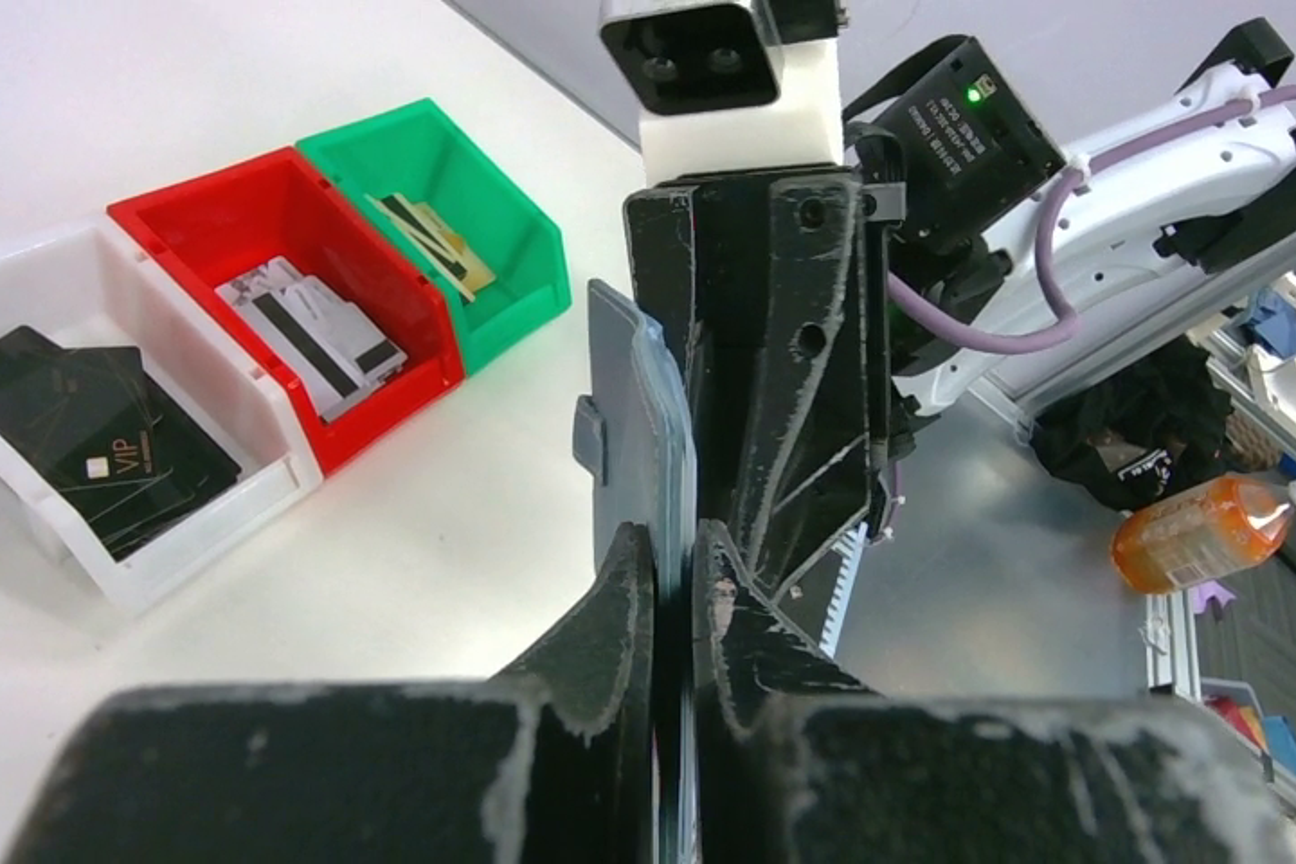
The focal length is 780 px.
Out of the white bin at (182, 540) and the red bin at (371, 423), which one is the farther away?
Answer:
The red bin
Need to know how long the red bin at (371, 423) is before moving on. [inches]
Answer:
Approx. 7.2 inches
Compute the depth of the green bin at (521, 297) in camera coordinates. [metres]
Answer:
Approx. 0.574 metres
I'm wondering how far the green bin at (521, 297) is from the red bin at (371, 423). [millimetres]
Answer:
Approx. 152 millimetres
